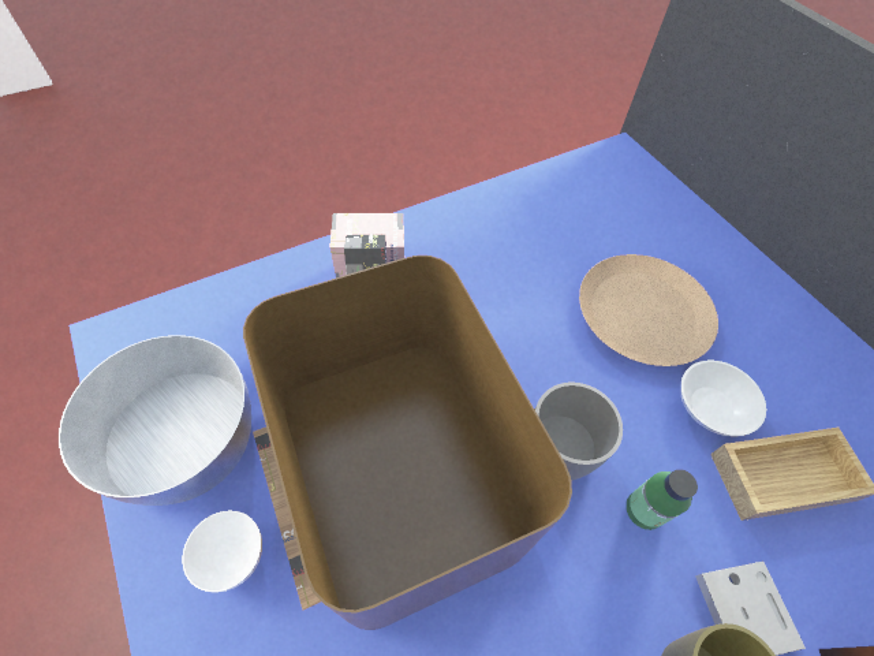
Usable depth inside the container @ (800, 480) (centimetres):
2.8 cm
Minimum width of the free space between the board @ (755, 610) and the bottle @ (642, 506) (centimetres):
6.1 cm
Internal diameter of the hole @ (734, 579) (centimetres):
1.3 cm
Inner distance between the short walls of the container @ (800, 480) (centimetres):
14.4 cm
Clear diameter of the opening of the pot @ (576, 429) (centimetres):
9.4 cm
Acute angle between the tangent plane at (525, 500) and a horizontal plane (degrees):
90 degrees
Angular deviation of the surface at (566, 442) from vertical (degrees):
90 degrees
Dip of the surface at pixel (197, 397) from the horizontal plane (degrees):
0 degrees
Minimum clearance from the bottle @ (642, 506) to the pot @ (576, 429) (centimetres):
4.7 cm
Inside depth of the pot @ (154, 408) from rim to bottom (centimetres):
7.7 cm
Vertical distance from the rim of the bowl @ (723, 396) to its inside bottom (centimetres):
3.0 cm
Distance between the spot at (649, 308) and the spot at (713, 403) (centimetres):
17.1 cm
